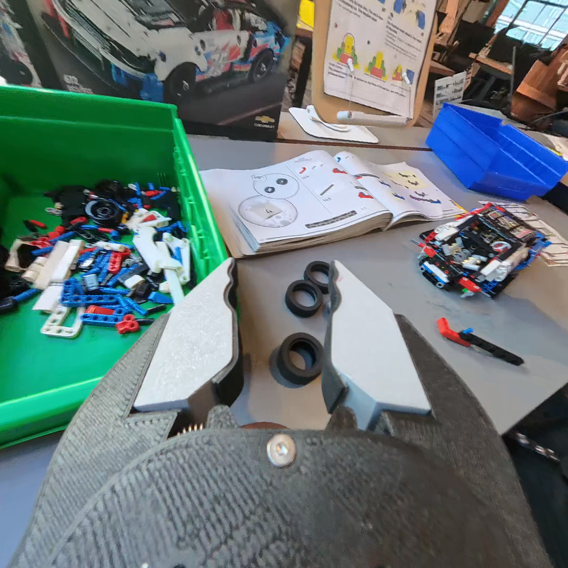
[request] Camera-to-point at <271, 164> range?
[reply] ~451 mm
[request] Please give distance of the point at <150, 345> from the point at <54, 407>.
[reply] ~110 mm
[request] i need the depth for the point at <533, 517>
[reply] ~219 mm
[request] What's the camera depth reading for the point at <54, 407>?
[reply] ~132 mm
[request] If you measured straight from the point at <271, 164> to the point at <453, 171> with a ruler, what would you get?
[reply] ~522 mm
